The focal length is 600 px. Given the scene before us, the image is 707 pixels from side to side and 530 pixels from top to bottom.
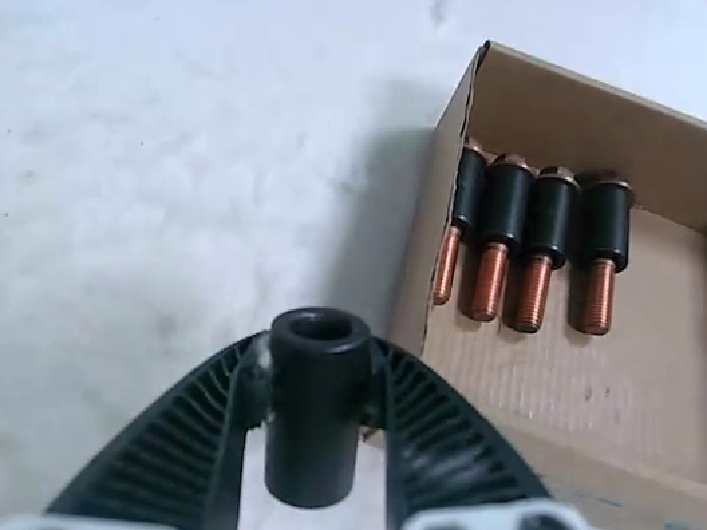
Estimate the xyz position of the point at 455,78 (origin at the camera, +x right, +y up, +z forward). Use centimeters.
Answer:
(4.9, 9.0, 29.2)

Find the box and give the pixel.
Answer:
[601,407]

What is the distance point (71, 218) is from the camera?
0.207m

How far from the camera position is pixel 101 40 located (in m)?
0.247

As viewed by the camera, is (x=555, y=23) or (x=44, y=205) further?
(x=555, y=23)

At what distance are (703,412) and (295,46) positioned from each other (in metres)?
0.227

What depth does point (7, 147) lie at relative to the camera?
0.699ft

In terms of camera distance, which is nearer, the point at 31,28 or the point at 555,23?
the point at 31,28

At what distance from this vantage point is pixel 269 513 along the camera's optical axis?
18.5 cm

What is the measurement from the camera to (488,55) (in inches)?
8.97

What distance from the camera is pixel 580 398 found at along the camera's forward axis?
0.221 metres

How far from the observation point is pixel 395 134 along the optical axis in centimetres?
26.4

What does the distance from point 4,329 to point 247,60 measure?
0.147 m

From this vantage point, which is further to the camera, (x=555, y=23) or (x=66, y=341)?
(x=555, y=23)

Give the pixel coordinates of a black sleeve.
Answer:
[316,407]

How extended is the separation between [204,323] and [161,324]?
1.4cm

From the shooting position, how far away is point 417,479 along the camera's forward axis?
0.290ft

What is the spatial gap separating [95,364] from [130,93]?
112mm

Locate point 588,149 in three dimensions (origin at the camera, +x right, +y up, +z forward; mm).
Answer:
(97, 48, 251)
